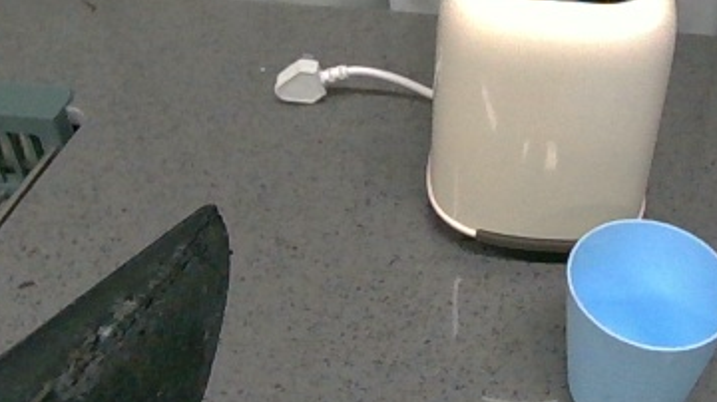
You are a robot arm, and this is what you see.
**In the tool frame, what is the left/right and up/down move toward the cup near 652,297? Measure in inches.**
To center the cup near 652,297 on the tool axis, the gripper moves 3.1 inches to the right and 9.0 inches down.

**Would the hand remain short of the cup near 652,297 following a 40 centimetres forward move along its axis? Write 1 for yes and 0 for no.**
0

